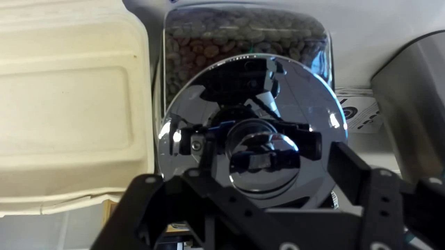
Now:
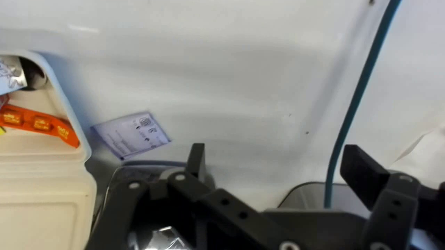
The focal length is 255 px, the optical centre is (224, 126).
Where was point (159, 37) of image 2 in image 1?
out of view
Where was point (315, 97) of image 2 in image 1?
out of view
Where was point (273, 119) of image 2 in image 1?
out of view
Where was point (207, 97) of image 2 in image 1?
out of view
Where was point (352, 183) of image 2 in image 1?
on the gripper
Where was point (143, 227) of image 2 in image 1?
on the gripper
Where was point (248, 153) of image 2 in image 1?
out of view
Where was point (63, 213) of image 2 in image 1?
[111, 80]
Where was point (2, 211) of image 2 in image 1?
[38, 82]
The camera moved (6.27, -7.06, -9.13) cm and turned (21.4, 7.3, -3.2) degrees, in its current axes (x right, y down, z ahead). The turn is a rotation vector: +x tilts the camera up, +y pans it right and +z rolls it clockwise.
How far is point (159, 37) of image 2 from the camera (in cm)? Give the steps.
Same point in image 1: out of view, so can't triangulate
Depth by eye ≈ 23.5 cm
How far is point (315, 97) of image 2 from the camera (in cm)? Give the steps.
Same point in image 1: out of view, so can't triangulate
Depth by eye ≈ 29.9 cm
